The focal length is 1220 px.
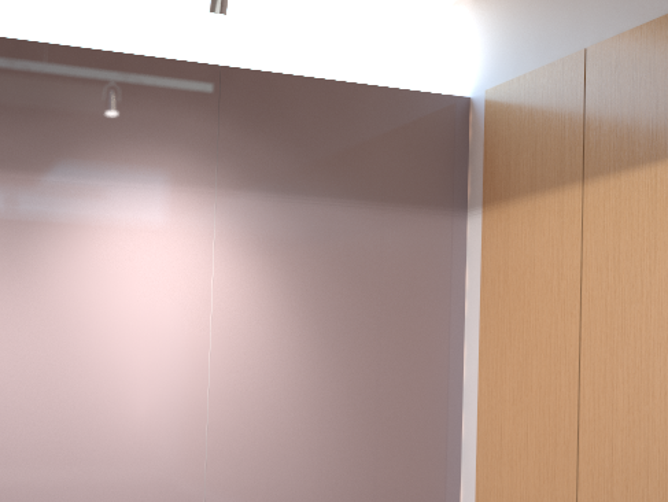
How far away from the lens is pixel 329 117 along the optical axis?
7020 mm

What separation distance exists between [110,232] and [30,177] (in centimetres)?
49

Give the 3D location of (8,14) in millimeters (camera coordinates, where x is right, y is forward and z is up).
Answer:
(-1763, 6746, 1283)

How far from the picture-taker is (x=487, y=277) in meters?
6.99

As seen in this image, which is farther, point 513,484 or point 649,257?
point 513,484

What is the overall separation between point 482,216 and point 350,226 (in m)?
0.78

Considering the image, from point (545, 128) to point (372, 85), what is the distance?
3.77 feet

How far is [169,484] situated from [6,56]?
2.40m

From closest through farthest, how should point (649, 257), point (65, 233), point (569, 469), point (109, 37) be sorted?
point (649, 257) → point (569, 469) → point (65, 233) → point (109, 37)

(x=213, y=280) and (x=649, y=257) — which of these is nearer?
(x=649, y=257)

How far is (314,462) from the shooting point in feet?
22.4

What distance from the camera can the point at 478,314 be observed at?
7081 millimetres

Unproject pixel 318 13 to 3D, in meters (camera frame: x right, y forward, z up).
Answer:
(-0.09, 7.41, 1.43)

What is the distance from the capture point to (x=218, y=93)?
6.79 metres

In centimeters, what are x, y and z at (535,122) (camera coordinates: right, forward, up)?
(110, 659, 70)

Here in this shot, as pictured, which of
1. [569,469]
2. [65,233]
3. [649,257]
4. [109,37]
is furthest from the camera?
[109,37]

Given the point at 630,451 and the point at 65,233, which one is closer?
the point at 630,451

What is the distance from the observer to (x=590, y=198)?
6028mm

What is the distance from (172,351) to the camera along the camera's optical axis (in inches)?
259

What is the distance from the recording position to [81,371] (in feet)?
21.0

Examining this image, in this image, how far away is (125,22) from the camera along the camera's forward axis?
697 centimetres

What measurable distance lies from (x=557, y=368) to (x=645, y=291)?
2.73ft

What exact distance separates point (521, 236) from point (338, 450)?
1.59m
